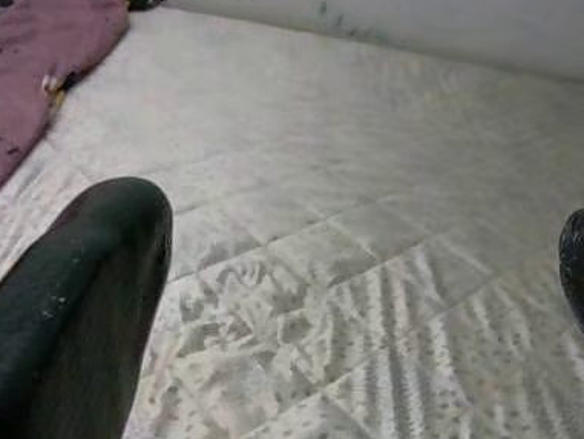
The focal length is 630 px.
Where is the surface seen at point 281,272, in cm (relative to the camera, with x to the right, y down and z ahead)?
(-1.1, 5.6, 66.8)

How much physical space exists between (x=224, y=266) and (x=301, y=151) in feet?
0.911

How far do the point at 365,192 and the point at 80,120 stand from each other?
0.401 m

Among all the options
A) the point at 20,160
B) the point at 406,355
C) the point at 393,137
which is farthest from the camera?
the point at 393,137

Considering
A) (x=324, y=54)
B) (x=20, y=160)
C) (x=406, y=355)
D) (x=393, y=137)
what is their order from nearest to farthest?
(x=406, y=355)
(x=20, y=160)
(x=393, y=137)
(x=324, y=54)

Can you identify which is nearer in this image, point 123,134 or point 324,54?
point 123,134

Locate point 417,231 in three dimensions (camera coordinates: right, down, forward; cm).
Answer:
(15.6, 1.4, 76.8)

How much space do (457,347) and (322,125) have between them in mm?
459

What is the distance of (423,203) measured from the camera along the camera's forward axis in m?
0.824

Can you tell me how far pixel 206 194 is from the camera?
0.763 metres

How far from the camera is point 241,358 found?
1.857 ft

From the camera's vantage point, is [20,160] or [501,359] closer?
[501,359]

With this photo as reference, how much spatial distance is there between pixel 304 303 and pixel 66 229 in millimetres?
561

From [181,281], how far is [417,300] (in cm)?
24.6

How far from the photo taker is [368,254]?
714mm

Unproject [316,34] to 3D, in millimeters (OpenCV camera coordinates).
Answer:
(52, -395, 1310)

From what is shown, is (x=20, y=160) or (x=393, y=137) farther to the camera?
(x=393, y=137)

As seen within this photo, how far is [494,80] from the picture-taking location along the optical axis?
4.112 ft

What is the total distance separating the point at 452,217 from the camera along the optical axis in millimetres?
807

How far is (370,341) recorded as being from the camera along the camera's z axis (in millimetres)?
604

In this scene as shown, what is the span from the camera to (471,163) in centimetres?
93.7

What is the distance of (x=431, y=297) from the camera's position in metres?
0.670

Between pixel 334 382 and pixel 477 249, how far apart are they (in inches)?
11.60
